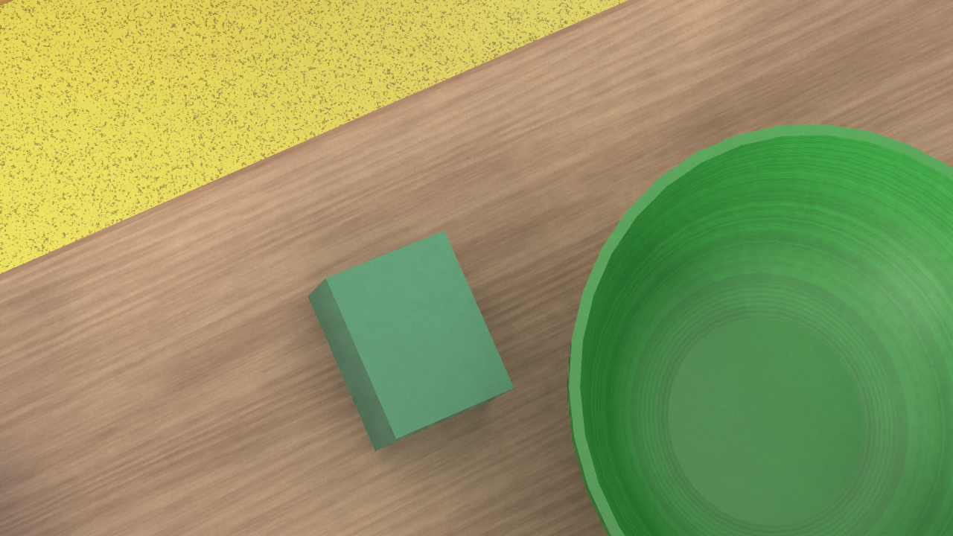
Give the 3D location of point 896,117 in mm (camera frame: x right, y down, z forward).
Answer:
(126, -45, 688)

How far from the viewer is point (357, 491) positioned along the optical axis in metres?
0.621

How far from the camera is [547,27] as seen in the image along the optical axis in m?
1.636

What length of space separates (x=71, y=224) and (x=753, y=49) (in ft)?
2.980

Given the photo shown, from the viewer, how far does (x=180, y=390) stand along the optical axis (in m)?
0.615

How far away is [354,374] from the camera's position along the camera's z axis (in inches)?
24.20

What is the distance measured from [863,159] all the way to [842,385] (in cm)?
7.0

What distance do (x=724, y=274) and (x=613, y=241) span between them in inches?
2.58

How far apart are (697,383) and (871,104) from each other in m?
0.105

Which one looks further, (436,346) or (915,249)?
(915,249)

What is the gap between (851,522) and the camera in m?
0.651

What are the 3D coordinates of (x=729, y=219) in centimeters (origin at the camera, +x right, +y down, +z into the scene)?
(7.1, -1.3, 64.4)

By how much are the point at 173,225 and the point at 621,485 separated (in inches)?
5.54

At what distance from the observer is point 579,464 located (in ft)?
1.939

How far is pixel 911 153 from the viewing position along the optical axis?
627 mm

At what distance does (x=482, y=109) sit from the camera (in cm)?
65.4

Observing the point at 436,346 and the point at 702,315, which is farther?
the point at 702,315

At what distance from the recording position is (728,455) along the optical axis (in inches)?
25.49

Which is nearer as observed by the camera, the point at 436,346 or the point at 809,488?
the point at 436,346

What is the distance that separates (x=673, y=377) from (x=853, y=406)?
0.055m

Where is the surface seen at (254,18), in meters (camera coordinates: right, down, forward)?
(-0.153, -0.171, 1.580)
